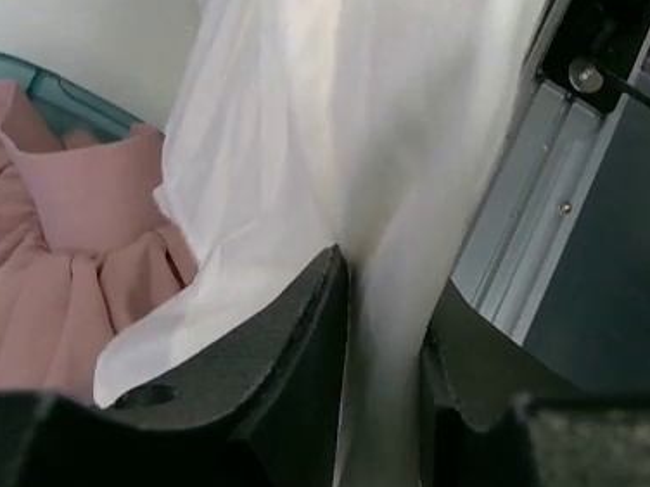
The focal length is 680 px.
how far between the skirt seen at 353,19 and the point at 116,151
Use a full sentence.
The direct distance between the skirt seen at 353,19 and the point at 116,151 works out to 165 mm.

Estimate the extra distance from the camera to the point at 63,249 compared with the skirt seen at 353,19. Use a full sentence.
The range offset of the point at 63,249 beyond the skirt seen at 353,19 is 142 mm.

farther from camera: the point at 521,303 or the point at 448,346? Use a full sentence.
As for the point at 521,303 and the point at 448,346, the farther away is the point at 521,303.

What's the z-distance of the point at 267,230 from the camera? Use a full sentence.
The estimated depth of the point at 267,230 from the camera is 165 mm.

